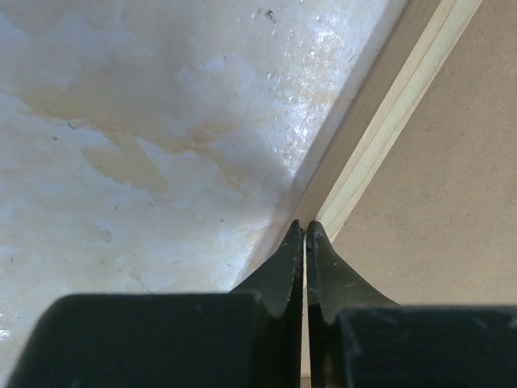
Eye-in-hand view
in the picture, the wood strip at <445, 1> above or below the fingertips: Above.
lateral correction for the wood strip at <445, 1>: Right.
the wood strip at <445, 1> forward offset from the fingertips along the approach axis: 42 millimeters.
